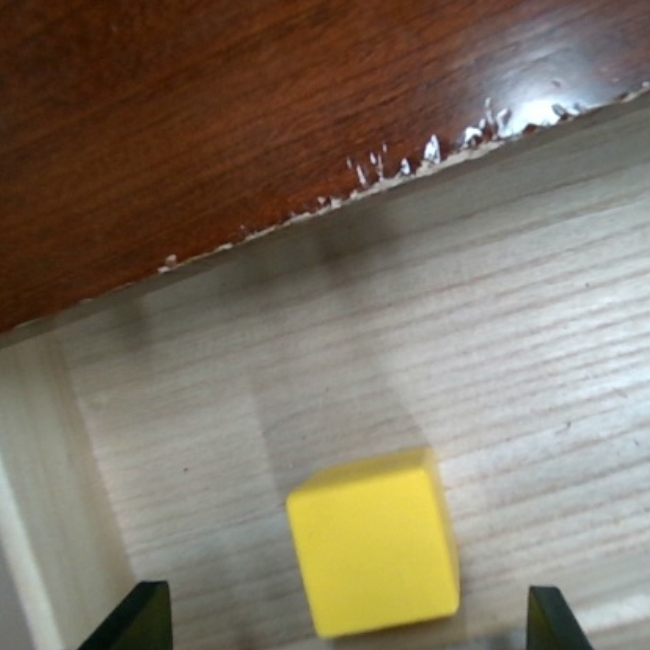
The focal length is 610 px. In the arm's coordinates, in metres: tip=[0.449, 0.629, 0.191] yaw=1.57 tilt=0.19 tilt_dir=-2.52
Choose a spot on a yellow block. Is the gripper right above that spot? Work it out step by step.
Yellow block: at (368, 518)
Where the gripper would land: (371, 568)
Gap right in the image ≈ -0.001 m
Gap up in the image ≈ 0.016 m
Image right, in the arm's axes = (cos(yaw), sin(yaw)) = (cos(1.57), sin(1.57)) = (0.001, 1.000)
Image up, in the arm's axes = (-sin(yaw), cos(yaw)) = (-1.000, 0.001)
Move = gap right · image right + gap up · image up = -0.001 · (0.001, 1.000) + 0.016 · (-1.000, 0.001) = (-0.016, -0.001) m
Target = tip + move = (0.449, 0.629) + (-0.016, -0.001) = (0.433, 0.628) m
Distance to move = √((-0.016)² + (-0.001)²) = 0.016 m
Lined up (within 0.02 m)? 0.016 < 0.02, so yes
